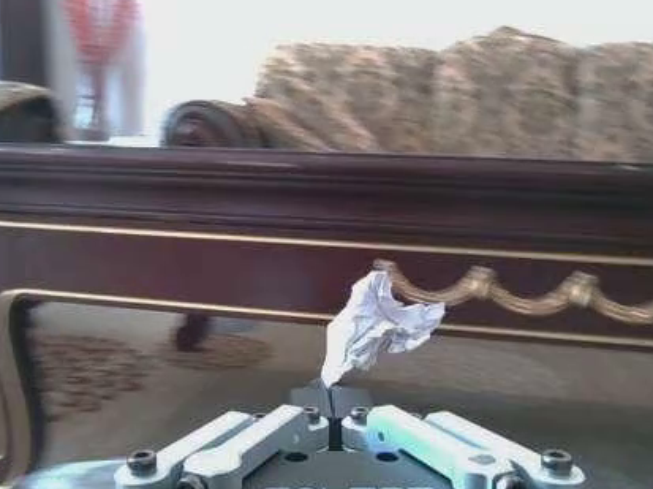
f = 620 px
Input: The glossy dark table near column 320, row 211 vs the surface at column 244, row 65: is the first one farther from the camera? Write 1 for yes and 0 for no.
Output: 0
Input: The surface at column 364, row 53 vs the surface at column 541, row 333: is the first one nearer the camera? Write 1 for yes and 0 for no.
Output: 0
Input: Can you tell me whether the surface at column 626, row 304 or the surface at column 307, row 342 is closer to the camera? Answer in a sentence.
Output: The surface at column 626, row 304 is closer to the camera.
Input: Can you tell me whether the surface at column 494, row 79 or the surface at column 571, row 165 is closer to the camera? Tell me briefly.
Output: Closer: the surface at column 571, row 165
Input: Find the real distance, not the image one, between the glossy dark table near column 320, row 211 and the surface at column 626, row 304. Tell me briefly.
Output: Roughly 0.36m in a straight line.
